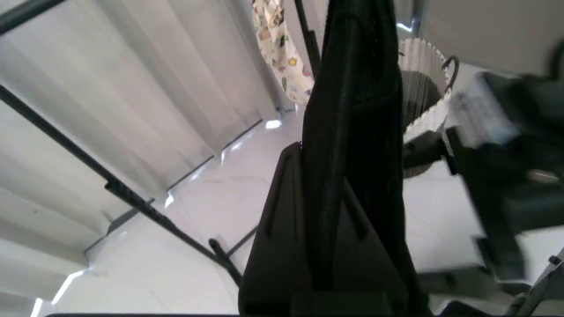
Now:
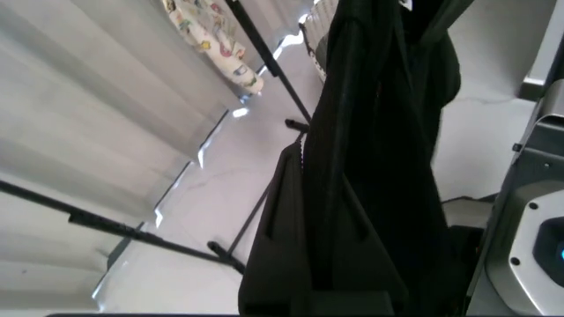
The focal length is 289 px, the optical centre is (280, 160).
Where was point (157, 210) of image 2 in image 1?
[170, 191]
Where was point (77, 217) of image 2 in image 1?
[114, 187]
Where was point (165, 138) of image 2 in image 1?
[198, 128]
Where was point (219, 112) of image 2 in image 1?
[254, 118]
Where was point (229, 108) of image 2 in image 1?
[264, 118]
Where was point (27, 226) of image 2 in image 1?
[53, 173]
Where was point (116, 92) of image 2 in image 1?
[170, 75]
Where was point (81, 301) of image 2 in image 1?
[74, 255]
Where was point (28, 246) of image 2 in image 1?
[47, 191]
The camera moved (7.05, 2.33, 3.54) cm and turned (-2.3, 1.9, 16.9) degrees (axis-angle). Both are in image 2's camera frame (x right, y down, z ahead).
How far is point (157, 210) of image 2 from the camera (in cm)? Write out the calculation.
In image 1: (170, 191)
Lens distortion: small
With the camera's turn undone = (170, 191) rotated by (2.3, -1.9, -16.9) degrees = (172, 212)
Parallax in x = 172 - 157 = 15 px
Pixels from centre = 172 - 280 = -108 px
Depth = (focal length * move right - pixels from centre * move ahead) / parallax = (289 * 7.05 - (-108) * 3.54) / 15 = (2037.45 - (-382.32)) / 15 = 2419.77 / 15 = 161.3 cm
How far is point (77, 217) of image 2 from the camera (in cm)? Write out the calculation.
In image 1: (114, 187)
Lens distortion: small
With the camera's turn undone = (114, 187) rotated by (2.3, -1.9, -16.9) degrees = (116, 225)
Parallax in x = 116 - 77 = 39 px
Pixels from centre = 116 - 280 = -164 px
Depth = (focal length * move right - pixels from centre * move ahead) / parallax = (289 * 7.05 - (-164) * 3.54) / 39 = (2037.45 - (-580.56)) / 39 = 2618.01 / 39 = 67.1 cm
